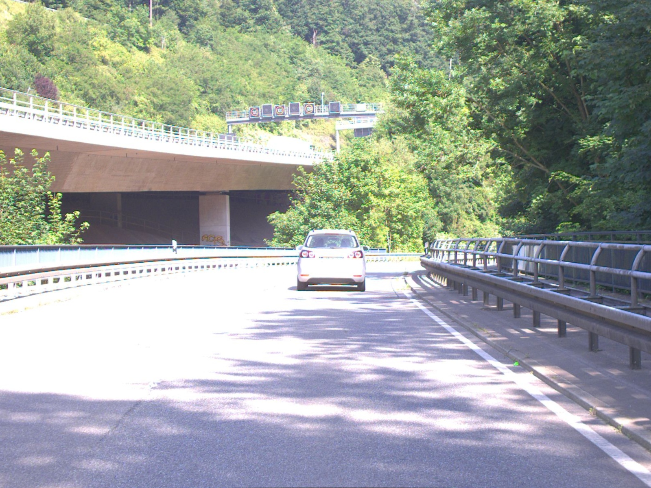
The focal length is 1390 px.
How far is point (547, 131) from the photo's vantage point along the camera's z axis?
4673 cm

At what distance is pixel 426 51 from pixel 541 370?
32.4 m

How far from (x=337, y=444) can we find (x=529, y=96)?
39909 mm

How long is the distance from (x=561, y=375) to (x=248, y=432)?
434 cm

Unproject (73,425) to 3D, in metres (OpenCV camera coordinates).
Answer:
(-1.91, 1.37, 10.58)

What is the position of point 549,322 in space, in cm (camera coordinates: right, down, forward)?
(312, 108, 1938)

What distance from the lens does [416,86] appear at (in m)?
45.3

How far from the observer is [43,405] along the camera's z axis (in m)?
11.7

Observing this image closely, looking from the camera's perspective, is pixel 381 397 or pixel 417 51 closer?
pixel 381 397

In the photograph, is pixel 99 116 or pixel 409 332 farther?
pixel 99 116

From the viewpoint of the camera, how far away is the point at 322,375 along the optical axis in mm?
14193

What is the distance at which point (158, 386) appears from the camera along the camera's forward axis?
1314 centimetres

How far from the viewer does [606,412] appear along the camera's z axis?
1093 centimetres

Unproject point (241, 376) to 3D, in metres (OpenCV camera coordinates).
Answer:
(-0.84, 1.32, 13.99)

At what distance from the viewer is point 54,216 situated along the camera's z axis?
40.2 metres

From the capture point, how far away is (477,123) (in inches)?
1721

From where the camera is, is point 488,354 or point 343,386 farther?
point 488,354

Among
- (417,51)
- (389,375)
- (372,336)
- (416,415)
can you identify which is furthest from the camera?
(417,51)

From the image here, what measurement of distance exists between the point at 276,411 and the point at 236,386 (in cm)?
186

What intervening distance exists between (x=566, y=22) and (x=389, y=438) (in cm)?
3432

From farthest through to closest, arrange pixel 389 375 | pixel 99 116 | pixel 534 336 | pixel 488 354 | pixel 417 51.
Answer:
pixel 99 116 > pixel 417 51 > pixel 534 336 > pixel 488 354 > pixel 389 375

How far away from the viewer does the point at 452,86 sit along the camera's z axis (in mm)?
45033

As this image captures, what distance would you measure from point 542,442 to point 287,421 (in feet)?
6.96
